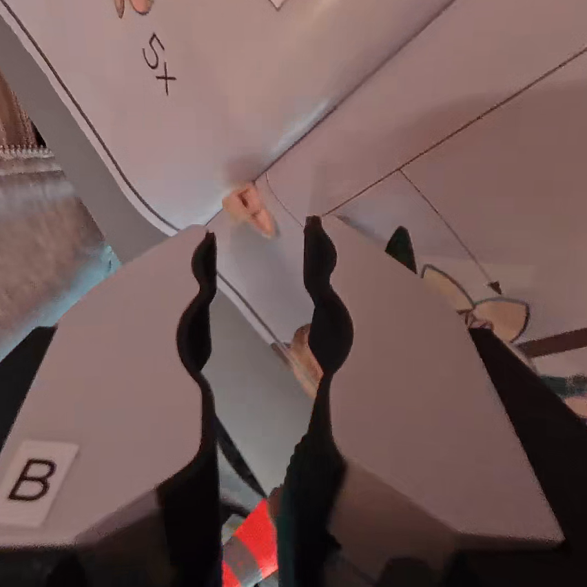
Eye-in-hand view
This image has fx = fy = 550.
Let me know how far beyond the surface at [454, 528] the surface at [317, 74] sits along the viewing direction.
Roughly 5.9 cm.
Where along the depth axis is the surface at [519, 212], counting from the camera?
Around 11.5 cm.
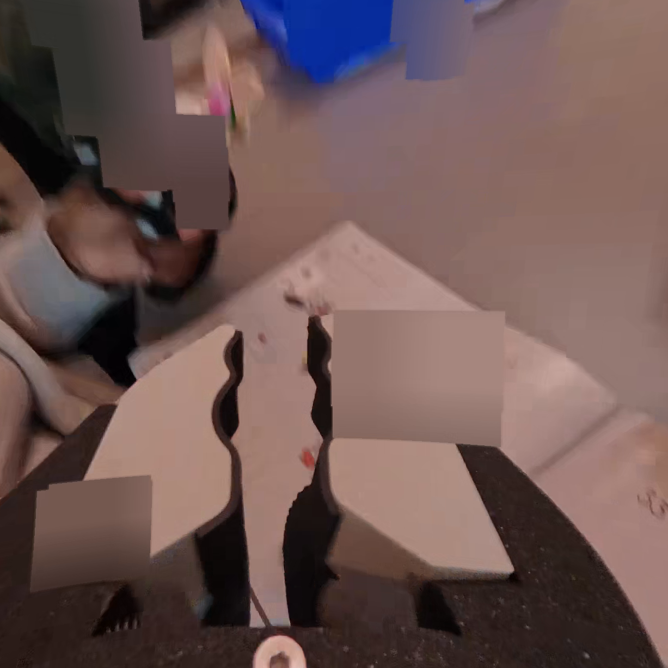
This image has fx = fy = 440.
Let me know how far beyond the surface at [304, 313] the surface at [656, 48] sits along the viewing direction.
Roughly 7.3 cm.
Where along the depth axis is the surface at [296, 214], counting from the camera?
Around 34.1 cm.
